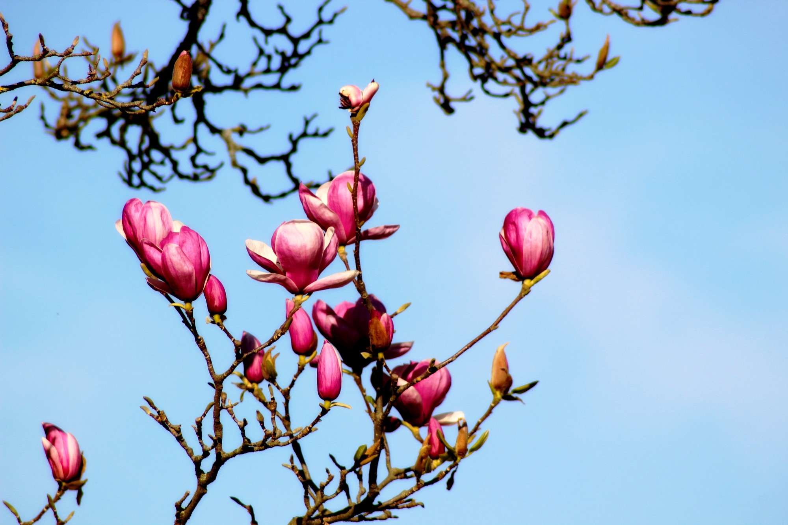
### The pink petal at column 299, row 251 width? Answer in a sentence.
I'd put it at 39 millimeters.

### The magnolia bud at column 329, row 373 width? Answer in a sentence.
I'd put it at 19 millimeters.

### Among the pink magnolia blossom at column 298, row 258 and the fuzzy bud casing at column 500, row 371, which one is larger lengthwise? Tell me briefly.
In real life, the pink magnolia blossom.

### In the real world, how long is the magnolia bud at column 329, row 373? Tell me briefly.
Maybe 49 millimeters.

